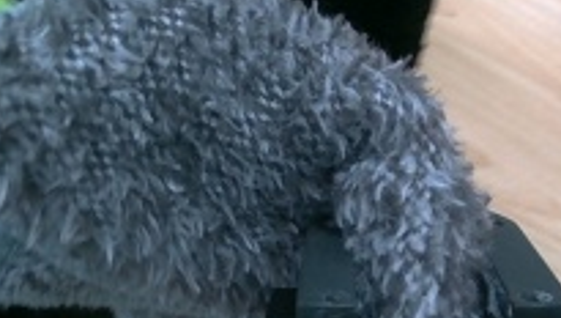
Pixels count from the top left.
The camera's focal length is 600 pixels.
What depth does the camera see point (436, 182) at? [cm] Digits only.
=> 8.7
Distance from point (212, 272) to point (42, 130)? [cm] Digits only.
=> 3.7
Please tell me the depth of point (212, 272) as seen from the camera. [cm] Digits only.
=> 9.8
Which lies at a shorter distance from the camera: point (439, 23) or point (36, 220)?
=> point (36, 220)
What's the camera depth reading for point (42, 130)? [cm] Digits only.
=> 10.6
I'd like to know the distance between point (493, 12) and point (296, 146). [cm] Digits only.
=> 23.0
